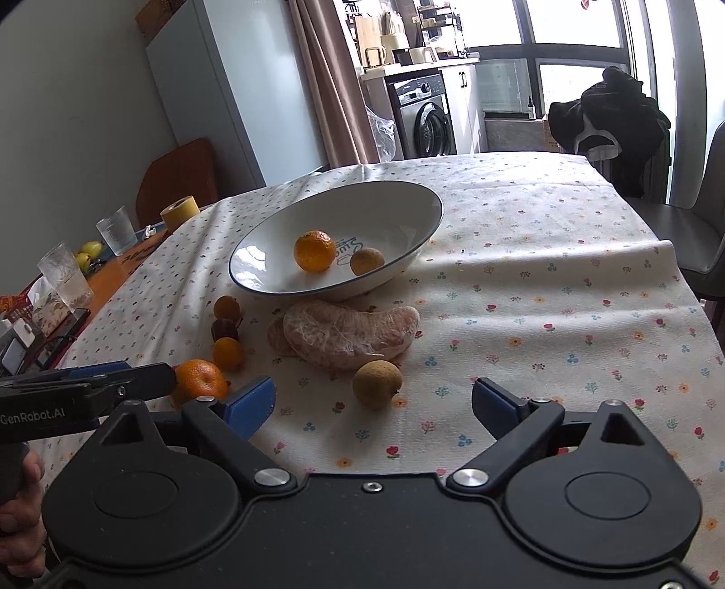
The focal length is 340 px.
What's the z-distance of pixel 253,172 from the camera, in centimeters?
That's 104.5 cm.

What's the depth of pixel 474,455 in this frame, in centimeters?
It's roughly 14.9 cm from the lens.

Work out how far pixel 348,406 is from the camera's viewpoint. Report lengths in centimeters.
Looks like 19.2 cm.

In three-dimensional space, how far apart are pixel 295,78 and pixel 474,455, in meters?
Roughly 1.312 m.

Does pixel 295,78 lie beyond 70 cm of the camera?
yep

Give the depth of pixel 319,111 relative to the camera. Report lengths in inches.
The depth is 45.2 in.

